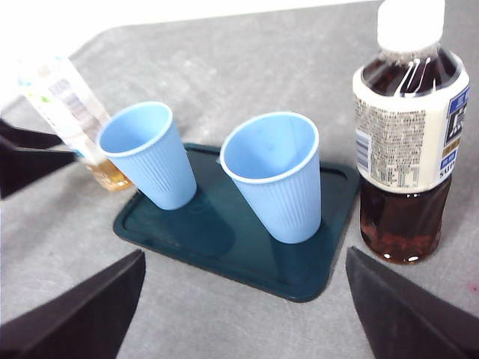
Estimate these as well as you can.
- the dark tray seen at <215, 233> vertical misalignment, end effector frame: 4.5 in down.
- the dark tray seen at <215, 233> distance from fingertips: 9.5 in.
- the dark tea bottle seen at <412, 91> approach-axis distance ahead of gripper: 2.9 in.
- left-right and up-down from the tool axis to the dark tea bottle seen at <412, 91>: 3.3 in right; 2.0 in up.
